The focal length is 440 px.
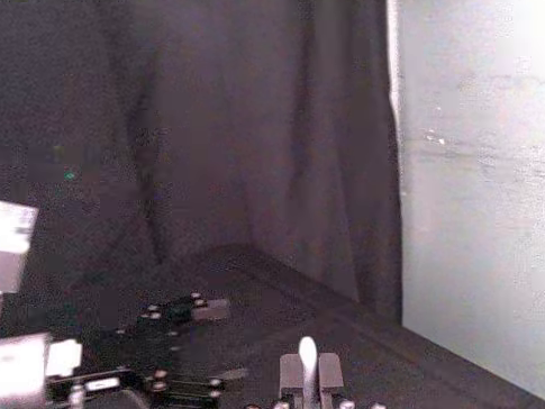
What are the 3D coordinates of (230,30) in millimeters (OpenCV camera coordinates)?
(-72, -302, 765)

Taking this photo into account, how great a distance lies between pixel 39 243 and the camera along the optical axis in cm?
73.3

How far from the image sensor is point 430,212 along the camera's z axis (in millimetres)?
850

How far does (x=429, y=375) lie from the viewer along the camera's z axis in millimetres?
471

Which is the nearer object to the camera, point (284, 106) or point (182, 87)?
point (182, 87)

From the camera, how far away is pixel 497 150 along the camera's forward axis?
0.709m

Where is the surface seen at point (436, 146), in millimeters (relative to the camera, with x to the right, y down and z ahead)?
(301, -106, 804)

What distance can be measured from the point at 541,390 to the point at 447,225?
320mm

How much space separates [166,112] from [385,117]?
15.91 inches

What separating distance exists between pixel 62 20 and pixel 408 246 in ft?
2.441

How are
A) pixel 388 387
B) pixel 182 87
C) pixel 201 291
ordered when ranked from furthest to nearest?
pixel 182 87
pixel 201 291
pixel 388 387

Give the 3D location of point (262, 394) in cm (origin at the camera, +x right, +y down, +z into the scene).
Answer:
(-1.1, 20.2, 47.0)

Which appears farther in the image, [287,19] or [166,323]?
[287,19]

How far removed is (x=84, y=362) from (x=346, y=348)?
0.301m

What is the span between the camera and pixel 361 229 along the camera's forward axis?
90.0 cm

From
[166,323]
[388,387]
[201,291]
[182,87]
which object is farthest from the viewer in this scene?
[182,87]

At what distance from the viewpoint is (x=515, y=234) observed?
0.718 meters

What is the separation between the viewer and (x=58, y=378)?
1.123ft

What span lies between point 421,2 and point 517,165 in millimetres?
322

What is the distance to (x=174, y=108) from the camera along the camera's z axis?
2.540ft

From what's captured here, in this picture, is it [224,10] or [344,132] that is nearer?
[224,10]

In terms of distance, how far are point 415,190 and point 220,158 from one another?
0.385 metres

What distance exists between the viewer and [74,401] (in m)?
0.336
